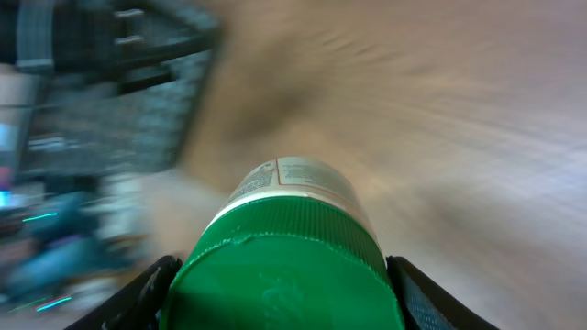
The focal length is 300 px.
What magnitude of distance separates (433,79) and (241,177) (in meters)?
0.31

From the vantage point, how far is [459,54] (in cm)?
29.2

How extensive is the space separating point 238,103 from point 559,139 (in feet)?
1.45

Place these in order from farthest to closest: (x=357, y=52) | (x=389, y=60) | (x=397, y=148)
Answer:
(x=357, y=52) > (x=389, y=60) > (x=397, y=148)

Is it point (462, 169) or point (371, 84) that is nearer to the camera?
point (462, 169)

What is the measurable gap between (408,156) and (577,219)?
13.6 centimetres

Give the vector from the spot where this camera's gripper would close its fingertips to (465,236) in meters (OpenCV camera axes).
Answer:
(0.153, 0.029, 0.164)

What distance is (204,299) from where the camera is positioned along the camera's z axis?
79mm

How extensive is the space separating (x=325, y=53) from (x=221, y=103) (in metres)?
0.24

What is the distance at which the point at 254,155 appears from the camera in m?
0.47

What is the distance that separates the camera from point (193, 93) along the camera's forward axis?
0.59 m

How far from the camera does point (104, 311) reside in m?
0.06

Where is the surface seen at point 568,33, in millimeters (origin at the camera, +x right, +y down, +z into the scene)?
(223, -105, 238)

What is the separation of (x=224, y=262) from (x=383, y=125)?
29.1cm

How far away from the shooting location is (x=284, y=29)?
0.48m

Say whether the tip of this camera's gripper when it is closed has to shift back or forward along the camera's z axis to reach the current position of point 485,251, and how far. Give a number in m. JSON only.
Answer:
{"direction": "forward", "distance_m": 0.153}

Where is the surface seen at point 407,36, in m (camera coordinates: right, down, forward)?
(0.132, -0.144, 0.334)

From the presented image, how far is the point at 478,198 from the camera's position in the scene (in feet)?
0.85

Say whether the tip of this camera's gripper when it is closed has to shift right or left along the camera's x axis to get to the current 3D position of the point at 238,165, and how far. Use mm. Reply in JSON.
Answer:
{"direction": "left", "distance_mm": 87}

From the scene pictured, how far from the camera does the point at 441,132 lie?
289 mm

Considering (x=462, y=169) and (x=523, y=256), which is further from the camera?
(x=462, y=169)

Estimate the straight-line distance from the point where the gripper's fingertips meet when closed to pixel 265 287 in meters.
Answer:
0.02

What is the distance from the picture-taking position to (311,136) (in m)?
0.40

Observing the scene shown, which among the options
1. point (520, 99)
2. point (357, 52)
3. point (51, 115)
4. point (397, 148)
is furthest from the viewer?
point (51, 115)

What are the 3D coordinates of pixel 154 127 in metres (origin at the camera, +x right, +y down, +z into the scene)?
(-0.265, -0.069, 0.576)

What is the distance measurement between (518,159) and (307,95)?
0.851ft

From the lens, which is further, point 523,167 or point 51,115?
point 51,115
